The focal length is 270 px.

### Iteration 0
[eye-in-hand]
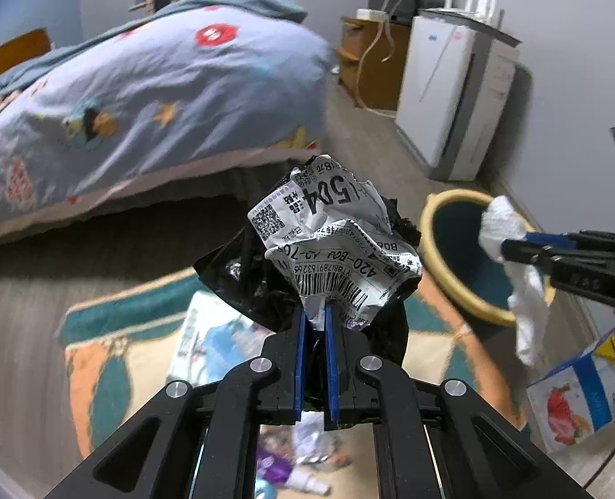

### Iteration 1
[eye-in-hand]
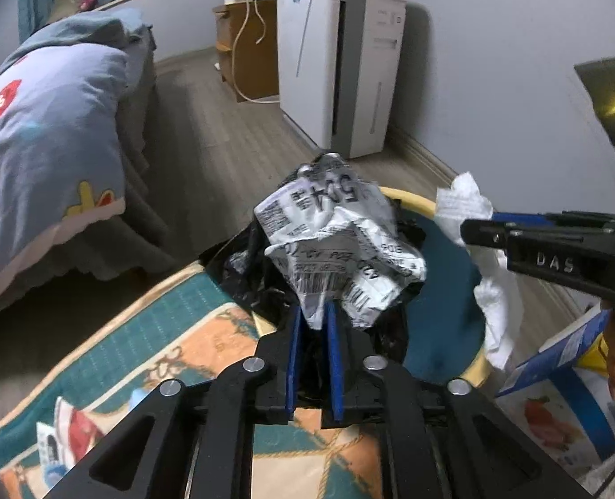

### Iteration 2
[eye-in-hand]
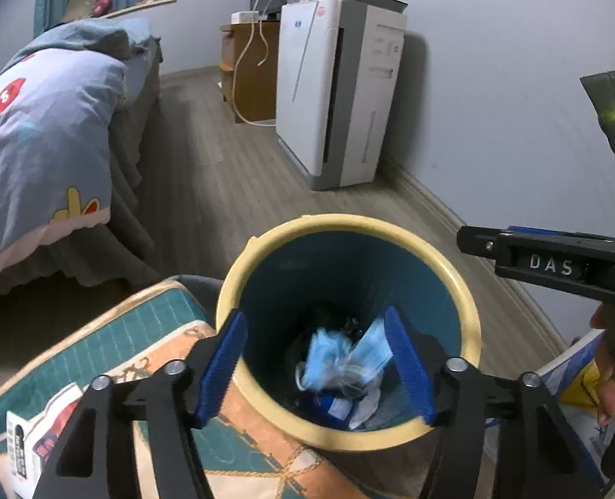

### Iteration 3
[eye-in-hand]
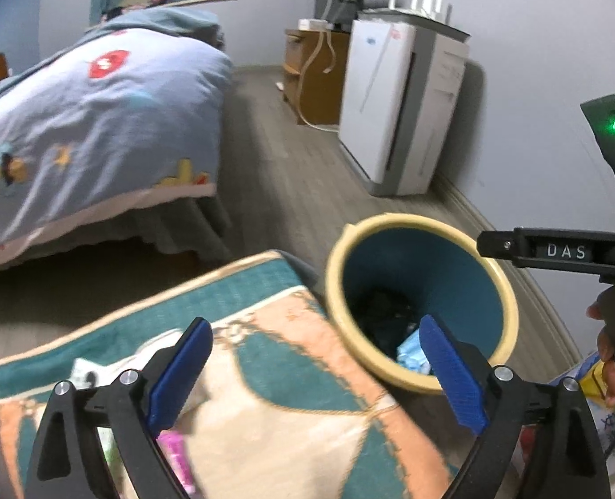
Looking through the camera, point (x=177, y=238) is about 48.0 centimeters away.
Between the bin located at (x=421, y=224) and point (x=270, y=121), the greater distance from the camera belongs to point (x=270, y=121).
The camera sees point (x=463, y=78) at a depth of 65.3 centimeters.
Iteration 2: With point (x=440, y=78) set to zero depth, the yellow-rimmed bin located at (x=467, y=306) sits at -30.7 centimeters.
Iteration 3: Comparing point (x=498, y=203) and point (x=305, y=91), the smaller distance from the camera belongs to point (x=498, y=203).
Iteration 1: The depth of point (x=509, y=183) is 51.4 centimeters.
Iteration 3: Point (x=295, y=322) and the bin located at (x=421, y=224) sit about 23.5 centimeters from each other.
